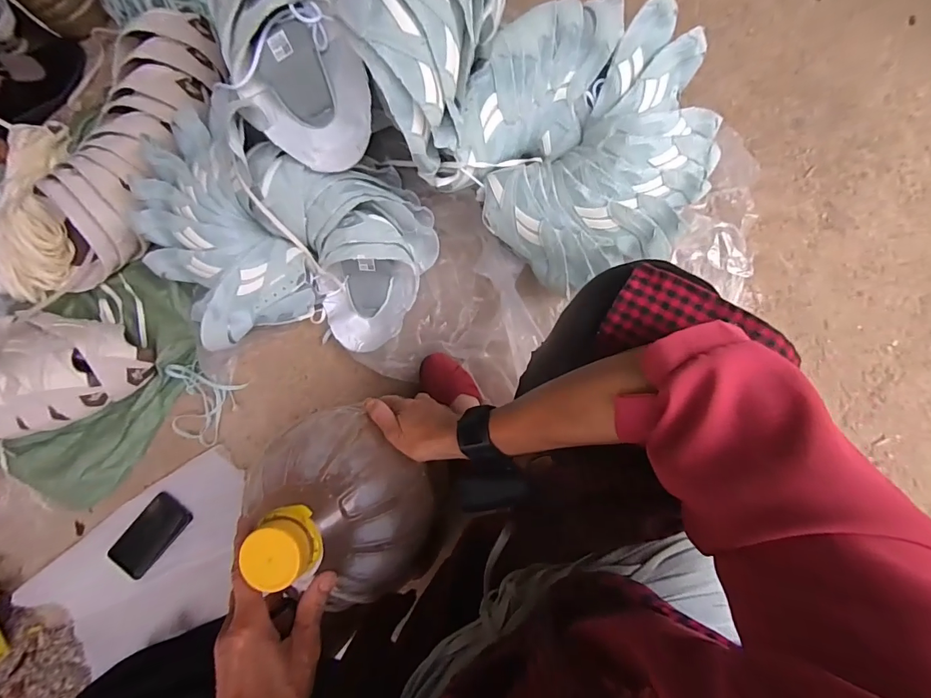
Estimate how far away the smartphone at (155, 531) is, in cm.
76.0
